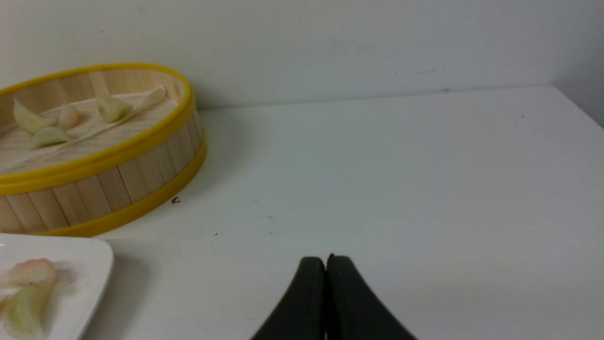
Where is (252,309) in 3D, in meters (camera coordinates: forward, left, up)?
(0.290, 0.040, -0.089)

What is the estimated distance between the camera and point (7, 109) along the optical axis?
0.483 meters

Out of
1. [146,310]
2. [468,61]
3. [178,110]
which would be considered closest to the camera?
[146,310]

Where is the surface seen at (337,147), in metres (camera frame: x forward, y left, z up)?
(0.457, -0.028, 0.033)

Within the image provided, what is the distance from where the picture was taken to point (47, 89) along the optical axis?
508 mm

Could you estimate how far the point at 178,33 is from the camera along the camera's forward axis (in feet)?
1.690

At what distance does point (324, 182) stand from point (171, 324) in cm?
18.4

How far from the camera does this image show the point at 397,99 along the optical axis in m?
0.537

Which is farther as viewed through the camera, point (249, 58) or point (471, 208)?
point (249, 58)

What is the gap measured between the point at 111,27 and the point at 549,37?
51.8cm

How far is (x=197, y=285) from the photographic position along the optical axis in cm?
31.4

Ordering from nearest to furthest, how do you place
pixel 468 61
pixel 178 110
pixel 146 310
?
pixel 146 310 < pixel 178 110 < pixel 468 61

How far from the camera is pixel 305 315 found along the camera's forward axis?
0.277 ft

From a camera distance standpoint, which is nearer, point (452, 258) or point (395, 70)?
point (452, 258)

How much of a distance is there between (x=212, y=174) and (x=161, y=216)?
7.2 cm

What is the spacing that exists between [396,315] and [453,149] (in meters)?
0.214

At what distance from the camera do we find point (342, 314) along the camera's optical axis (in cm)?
8.5

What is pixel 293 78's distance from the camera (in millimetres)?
546

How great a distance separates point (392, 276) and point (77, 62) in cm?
47.5

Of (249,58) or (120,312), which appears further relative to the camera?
(249,58)

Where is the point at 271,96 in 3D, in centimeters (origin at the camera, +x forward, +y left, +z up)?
(56.2, 5.2, 10.7)

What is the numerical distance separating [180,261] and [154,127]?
4.77 inches

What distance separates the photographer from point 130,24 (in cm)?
51.0
